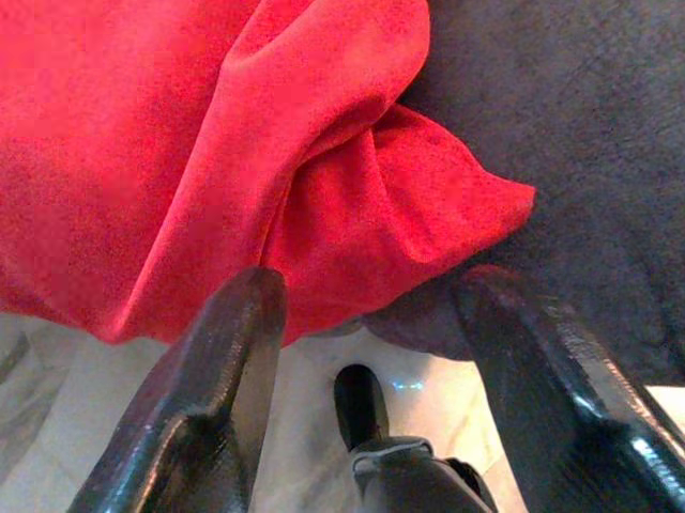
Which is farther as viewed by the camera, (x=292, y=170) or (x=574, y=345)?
(x=292, y=170)

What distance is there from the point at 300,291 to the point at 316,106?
5.9cm

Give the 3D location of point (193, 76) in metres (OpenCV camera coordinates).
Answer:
(-0.044, -0.052, 0.124)

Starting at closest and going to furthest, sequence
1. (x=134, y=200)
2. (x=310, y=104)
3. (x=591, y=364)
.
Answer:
(x=591, y=364), (x=310, y=104), (x=134, y=200)

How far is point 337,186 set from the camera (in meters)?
0.133

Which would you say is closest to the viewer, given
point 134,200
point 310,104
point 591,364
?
point 591,364

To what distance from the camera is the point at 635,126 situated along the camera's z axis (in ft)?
0.394

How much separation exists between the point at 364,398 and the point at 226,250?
514 millimetres

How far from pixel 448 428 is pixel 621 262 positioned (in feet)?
1.891

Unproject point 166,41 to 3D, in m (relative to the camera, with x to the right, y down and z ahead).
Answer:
(-0.051, -0.061, 0.123)

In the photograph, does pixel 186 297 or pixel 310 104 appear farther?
pixel 186 297

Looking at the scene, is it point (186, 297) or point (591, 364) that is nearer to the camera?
point (591, 364)

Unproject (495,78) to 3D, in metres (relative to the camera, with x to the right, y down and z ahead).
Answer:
(0.048, -0.058, 0.141)

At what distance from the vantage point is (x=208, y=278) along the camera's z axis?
0.140 m

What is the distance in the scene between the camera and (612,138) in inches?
4.82

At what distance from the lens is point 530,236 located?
5.29 inches

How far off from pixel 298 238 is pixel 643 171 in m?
0.099

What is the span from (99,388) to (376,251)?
2.303 ft

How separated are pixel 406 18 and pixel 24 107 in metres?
0.119

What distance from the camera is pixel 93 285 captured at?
15.2 cm

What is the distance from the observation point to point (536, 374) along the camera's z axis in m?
0.068

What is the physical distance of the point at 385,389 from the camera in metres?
0.654

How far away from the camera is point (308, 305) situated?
15.4 cm
